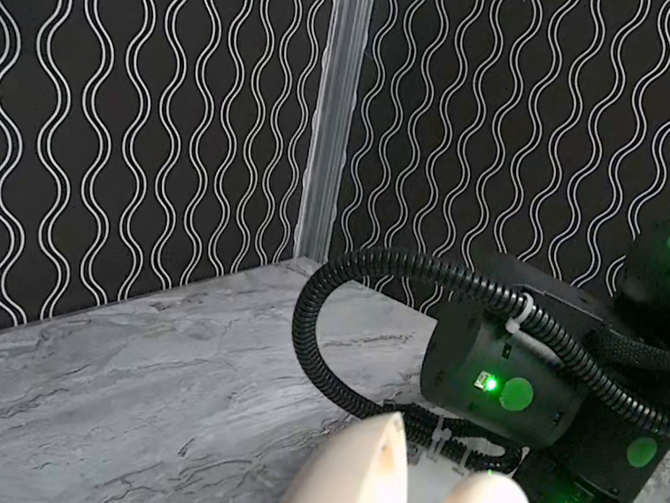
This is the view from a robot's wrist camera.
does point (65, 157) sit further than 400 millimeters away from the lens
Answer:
Yep.
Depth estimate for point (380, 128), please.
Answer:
Approximately 896 millimeters.
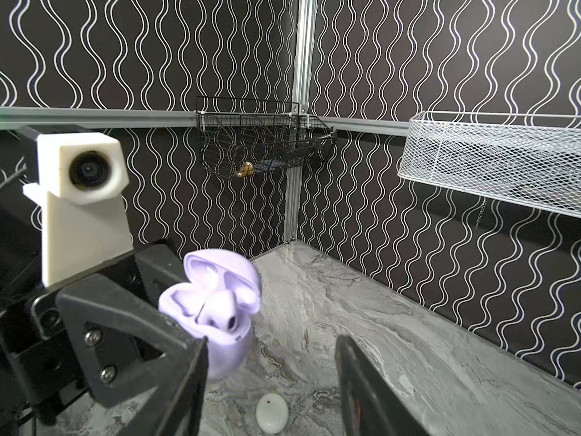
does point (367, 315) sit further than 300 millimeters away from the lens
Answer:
Yep.
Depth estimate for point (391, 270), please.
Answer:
Approximately 718 millimeters.
